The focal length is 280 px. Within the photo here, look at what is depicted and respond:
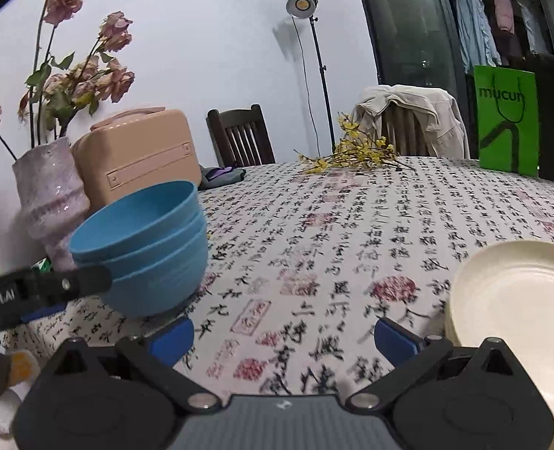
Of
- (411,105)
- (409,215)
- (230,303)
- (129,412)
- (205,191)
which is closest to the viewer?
(129,412)

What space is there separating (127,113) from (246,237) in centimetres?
45.1

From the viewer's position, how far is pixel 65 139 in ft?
1.243

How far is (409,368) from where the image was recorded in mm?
63

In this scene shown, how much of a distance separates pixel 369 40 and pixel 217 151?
5.049 ft

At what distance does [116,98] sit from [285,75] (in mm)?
1641

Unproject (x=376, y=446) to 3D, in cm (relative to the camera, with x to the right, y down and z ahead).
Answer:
(1.9, 4.1, 3.7)

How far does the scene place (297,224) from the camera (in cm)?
42.3

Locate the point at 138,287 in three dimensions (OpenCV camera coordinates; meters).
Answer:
(-0.122, 0.052, 0.217)

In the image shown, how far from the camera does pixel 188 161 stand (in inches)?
27.59

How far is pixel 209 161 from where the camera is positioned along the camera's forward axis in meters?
1.068

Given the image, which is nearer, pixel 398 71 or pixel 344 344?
pixel 344 344

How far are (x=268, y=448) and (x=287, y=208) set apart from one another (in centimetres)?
46.0

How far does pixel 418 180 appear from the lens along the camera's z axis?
531 mm

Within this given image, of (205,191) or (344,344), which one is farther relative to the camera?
(205,191)

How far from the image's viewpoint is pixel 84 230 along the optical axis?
26.4 centimetres

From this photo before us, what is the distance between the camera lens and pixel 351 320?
0.217m
